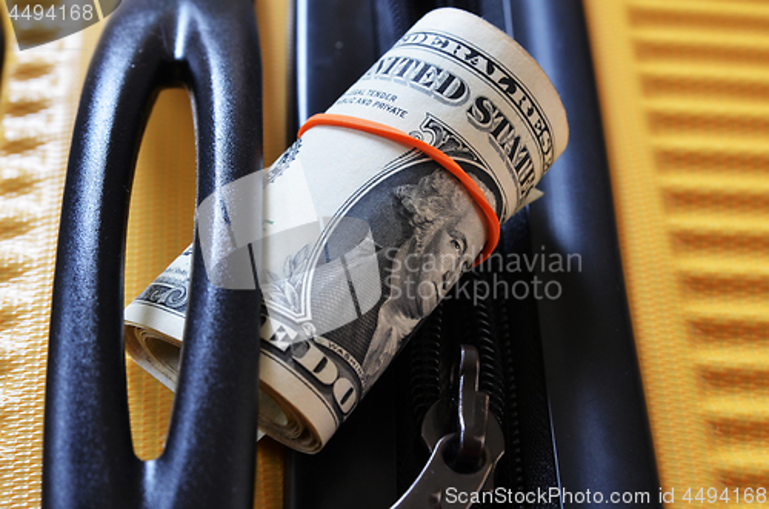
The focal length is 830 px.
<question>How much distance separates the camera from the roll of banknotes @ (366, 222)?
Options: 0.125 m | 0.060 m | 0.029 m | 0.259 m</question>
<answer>0.125 m</answer>
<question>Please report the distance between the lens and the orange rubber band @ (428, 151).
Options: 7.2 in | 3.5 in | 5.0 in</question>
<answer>5.0 in</answer>
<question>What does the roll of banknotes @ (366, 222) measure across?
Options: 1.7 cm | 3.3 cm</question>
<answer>3.3 cm</answer>
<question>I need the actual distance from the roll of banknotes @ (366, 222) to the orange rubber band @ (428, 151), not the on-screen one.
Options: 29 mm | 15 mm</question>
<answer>15 mm</answer>
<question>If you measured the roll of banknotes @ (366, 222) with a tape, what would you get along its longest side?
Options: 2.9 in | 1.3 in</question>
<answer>2.9 in</answer>
